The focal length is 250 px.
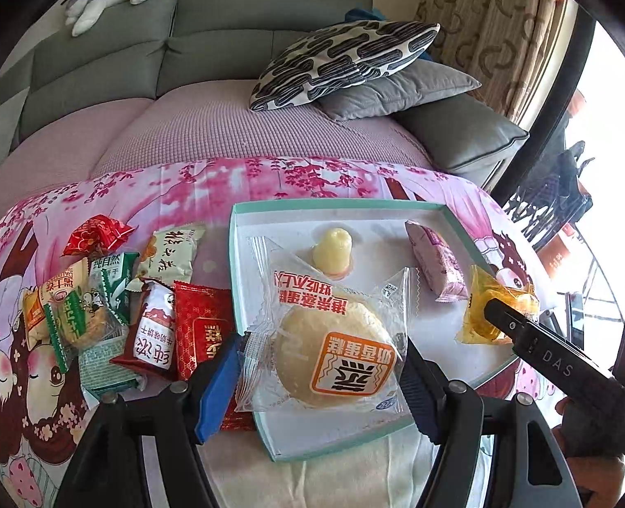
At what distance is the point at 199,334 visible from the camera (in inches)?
6.59

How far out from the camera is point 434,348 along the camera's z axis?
0.214 metres

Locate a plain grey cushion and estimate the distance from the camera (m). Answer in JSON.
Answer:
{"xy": [403, 92], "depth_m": 0.462}

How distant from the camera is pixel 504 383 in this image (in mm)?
193

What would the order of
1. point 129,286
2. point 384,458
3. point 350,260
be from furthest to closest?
point 350,260
point 129,286
point 384,458

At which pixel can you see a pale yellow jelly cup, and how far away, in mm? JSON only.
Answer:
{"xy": [333, 250], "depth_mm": 230}

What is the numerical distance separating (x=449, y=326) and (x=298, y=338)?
0.697ft

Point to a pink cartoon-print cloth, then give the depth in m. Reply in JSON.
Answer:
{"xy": [185, 187], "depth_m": 0.295}

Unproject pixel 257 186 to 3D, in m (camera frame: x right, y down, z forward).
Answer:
(-0.071, -0.088, 0.315)

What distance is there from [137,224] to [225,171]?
0.457ft

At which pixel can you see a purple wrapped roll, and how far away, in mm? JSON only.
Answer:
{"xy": [438, 260], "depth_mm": 237}

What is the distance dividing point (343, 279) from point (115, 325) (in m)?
0.213

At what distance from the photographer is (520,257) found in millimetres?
345

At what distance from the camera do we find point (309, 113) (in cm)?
47.6

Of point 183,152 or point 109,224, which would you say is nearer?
point 109,224

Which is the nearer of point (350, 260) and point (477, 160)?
point (350, 260)

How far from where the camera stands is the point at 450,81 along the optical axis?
43.5 cm

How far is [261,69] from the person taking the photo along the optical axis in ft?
2.258

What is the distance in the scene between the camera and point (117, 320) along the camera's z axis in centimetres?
14.8

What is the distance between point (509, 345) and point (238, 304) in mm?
312

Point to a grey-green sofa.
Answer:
(111, 67)

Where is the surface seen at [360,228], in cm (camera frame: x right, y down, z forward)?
(5.7, -3.0, 29.9)

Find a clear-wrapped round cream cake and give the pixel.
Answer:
(329, 351)
